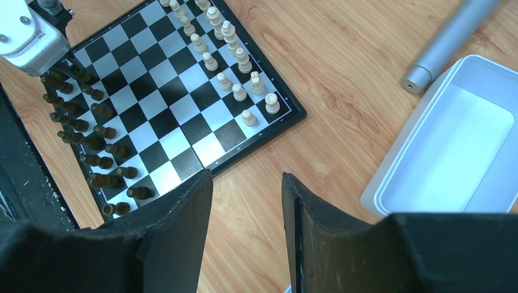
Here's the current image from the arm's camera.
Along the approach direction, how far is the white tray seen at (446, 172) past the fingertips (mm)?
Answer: 86 mm
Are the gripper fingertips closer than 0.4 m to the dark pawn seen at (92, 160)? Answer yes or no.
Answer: yes
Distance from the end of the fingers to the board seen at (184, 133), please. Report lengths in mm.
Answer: 205 mm
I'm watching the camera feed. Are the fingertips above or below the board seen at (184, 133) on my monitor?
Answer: below
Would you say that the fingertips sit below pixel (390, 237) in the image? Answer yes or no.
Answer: no
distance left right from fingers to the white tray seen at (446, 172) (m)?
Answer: 0.225 m to the right
